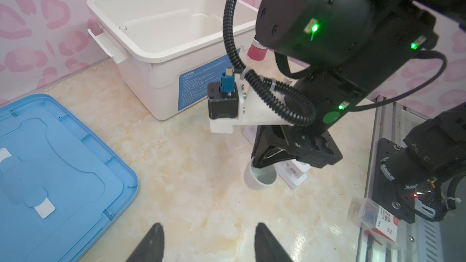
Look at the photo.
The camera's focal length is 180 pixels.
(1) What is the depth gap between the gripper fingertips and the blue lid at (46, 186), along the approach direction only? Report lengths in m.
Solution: 0.172 m
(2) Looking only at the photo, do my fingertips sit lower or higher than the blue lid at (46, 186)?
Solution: Lower
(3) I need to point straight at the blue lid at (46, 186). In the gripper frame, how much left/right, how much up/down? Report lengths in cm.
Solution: Left by 26.7 cm; down by 12.8 cm
